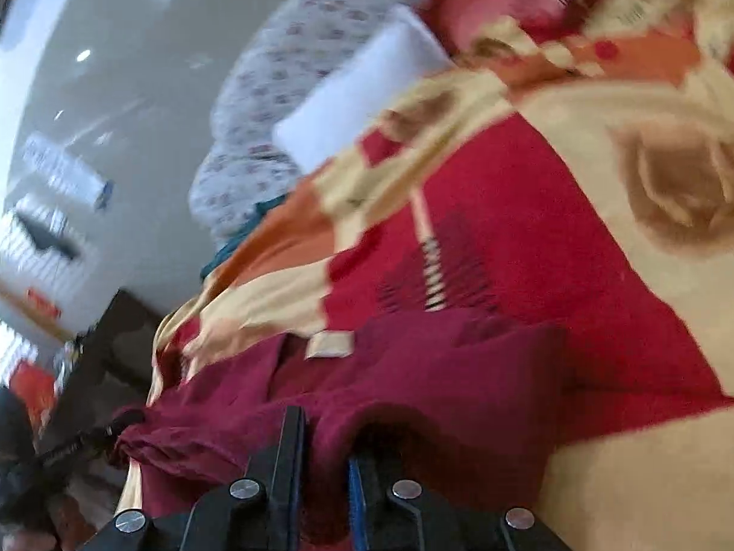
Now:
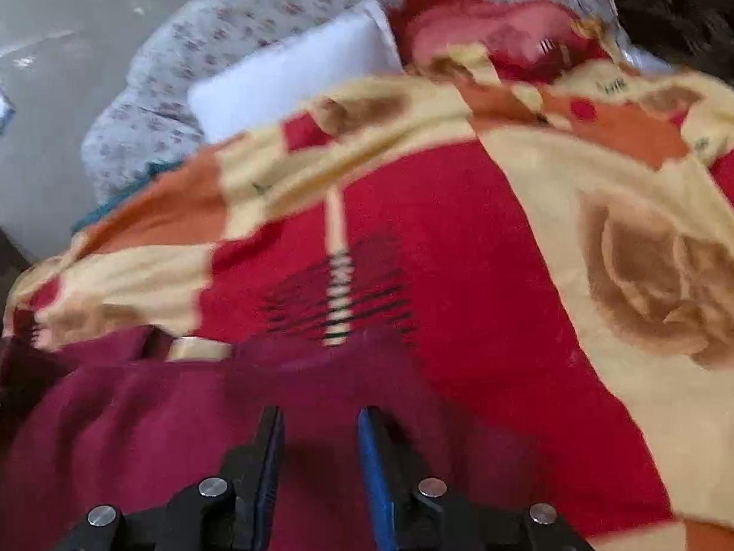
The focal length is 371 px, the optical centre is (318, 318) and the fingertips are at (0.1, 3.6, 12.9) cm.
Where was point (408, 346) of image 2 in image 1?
[489, 300]
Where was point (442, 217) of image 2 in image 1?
[500, 187]
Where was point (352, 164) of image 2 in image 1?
[424, 162]
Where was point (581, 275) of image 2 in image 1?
[623, 203]
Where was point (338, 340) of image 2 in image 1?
[438, 307]
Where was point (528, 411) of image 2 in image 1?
[589, 330]
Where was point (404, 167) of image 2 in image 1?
[466, 153]
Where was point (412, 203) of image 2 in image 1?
[476, 182]
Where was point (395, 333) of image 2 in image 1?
[478, 291]
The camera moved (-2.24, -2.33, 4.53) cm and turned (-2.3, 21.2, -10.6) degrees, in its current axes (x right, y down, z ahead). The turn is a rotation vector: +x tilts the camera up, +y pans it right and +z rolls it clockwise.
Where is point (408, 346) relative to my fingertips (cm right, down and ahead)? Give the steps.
Match in image 1: (489, 300)
Lens distortion: too large to triangulate
Depth ≈ 18.1 cm
Right of the camera = (x - centre x) × depth / focal length = (408 - 318) × 18.1 / 371 = 4.4 cm
Down from the camera = (y - centre y) × depth / focal length = (346 - 318) × 18.1 / 371 = 1.4 cm
From the fingertips = (right, down, depth) - fingertips = (4.4, 1.4, 18.1) - (0.1, 3.6, 12.9) = (4.3, -2.2, 5.2) cm
Between the fingers? no
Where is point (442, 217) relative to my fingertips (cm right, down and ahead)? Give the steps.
Match in image 1: (500, 187)
Lens distortion: too large to triangulate
Depth ≈ 21.2 cm
Right of the camera ≈ 7.6 cm
Down from the camera ≈ -6.2 cm
From the fingertips = (right, down, depth) - fingertips = (7.6, -6.2, 21.2) - (0.1, 3.6, 12.9) = (7.5, -9.8, 8.3) cm
Between the fingers? no
